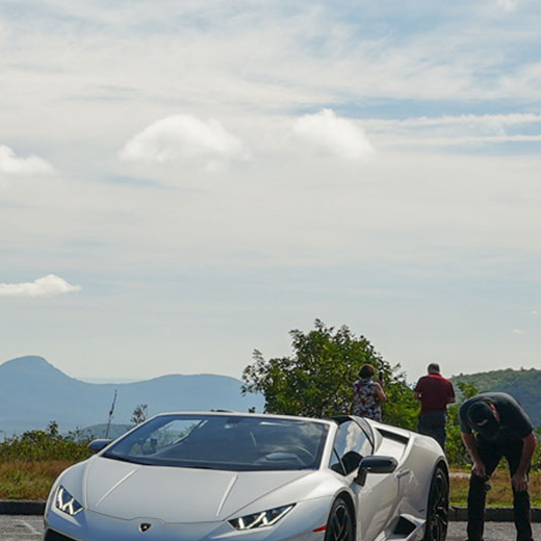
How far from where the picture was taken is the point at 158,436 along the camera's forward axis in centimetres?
806

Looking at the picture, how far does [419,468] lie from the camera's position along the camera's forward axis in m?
9.19

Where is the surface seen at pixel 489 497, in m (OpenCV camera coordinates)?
(2.69, 2.80, 13.47)

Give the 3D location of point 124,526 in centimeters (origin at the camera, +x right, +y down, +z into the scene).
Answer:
(-88, 154, 655)

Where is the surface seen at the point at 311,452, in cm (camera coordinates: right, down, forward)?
(29, 127, 763)

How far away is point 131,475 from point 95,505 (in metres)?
0.46

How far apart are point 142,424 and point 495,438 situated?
3094 mm

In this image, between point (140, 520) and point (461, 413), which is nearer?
point (140, 520)

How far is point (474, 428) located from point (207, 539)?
3.55 meters

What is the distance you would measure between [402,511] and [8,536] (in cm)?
350

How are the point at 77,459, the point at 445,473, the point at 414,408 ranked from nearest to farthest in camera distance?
the point at 445,473 < the point at 77,459 < the point at 414,408

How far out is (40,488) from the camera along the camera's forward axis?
1225 centimetres

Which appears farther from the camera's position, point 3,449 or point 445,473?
point 3,449

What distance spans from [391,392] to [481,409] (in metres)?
27.5

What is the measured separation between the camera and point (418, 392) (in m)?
16.4

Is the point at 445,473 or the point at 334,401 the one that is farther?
the point at 334,401

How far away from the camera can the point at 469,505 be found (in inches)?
383

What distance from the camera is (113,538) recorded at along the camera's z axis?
21.3 feet

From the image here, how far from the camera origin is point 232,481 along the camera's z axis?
23.1 feet

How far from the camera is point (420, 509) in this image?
29.7 feet

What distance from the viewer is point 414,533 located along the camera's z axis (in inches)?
347

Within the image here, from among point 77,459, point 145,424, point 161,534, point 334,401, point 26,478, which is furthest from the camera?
point 334,401

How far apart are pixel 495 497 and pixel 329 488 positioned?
270 inches
